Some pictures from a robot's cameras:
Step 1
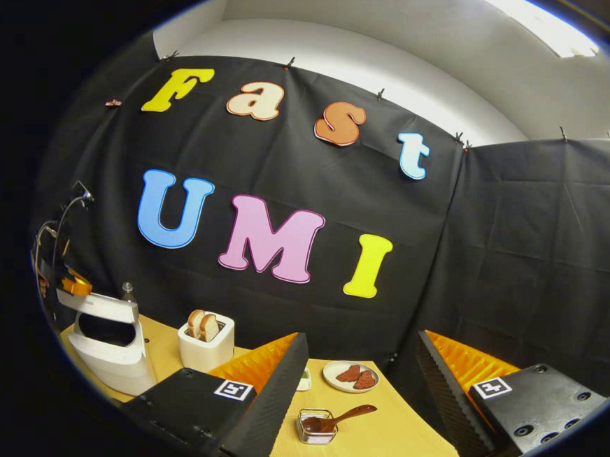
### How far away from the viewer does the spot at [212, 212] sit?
About 81.4 centimeters.

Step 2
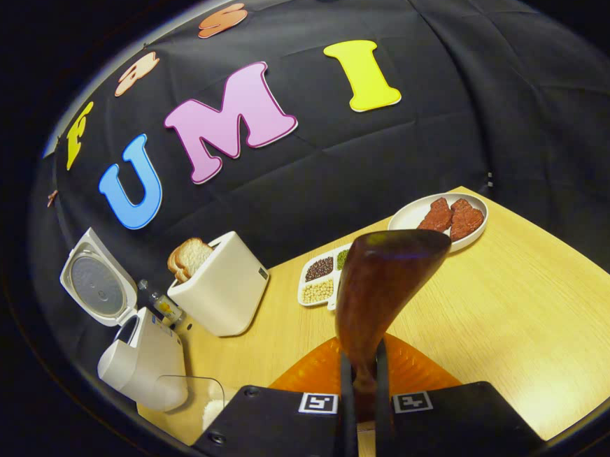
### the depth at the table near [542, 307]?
About 12.9 centimeters.

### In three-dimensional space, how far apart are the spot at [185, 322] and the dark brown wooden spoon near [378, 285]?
About 76.9 centimeters.

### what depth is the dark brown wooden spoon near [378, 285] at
About 6.7 centimeters.

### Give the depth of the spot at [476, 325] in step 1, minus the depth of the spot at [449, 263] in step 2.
33.9 centimeters.

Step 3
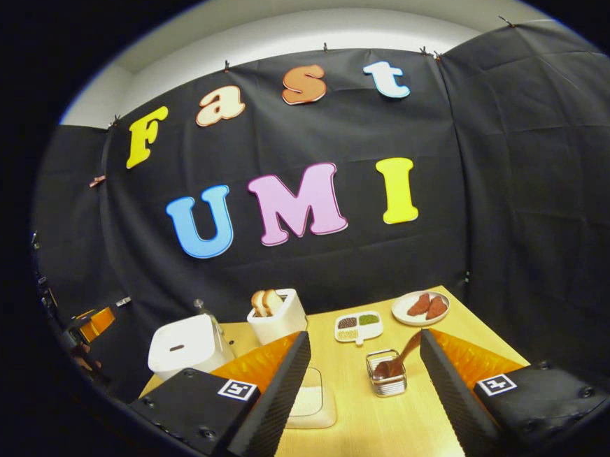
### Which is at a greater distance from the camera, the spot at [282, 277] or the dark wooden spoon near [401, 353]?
The spot at [282, 277].

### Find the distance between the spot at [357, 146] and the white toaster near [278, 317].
About 78.7 centimeters.

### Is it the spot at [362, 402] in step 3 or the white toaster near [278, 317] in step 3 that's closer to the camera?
The spot at [362, 402] in step 3.

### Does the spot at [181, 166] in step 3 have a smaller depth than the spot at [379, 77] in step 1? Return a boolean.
True

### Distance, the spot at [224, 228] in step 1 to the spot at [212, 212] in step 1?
About 8.6 centimeters.

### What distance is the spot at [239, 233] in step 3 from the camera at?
About 93.0 centimeters.

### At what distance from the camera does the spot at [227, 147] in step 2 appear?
About 59.5 centimeters.

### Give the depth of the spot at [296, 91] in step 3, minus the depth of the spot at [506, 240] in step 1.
21.1 centimeters.

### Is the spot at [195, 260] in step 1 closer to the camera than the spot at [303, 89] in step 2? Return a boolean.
False

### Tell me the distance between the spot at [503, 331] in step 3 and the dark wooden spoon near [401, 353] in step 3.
About 79.8 centimeters.

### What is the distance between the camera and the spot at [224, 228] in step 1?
About 82.5 centimeters.

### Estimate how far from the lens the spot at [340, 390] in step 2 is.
About 6.9 centimeters.

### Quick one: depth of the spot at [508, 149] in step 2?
About 44.7 centimeters.

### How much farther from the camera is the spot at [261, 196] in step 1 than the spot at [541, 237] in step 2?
65.1 centimeters.

